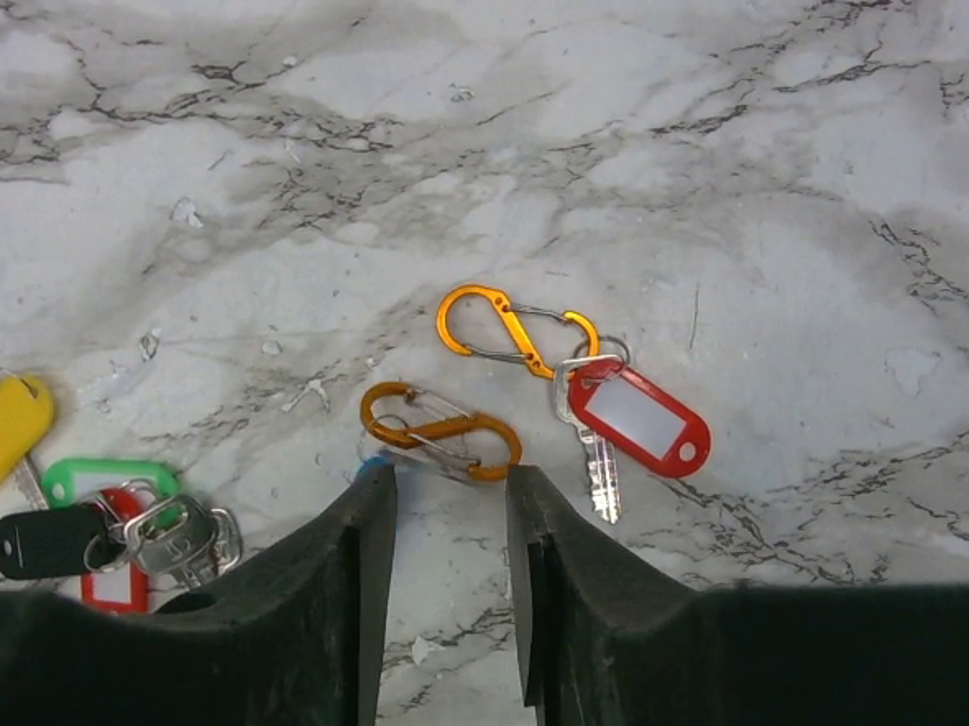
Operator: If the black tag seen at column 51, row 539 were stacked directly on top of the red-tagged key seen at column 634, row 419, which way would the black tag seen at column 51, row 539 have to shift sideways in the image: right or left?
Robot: Right
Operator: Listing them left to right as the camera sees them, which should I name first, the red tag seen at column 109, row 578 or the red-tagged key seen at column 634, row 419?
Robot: The red tag
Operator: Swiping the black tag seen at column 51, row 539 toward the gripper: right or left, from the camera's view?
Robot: Right
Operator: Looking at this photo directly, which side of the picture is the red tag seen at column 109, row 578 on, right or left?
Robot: Left
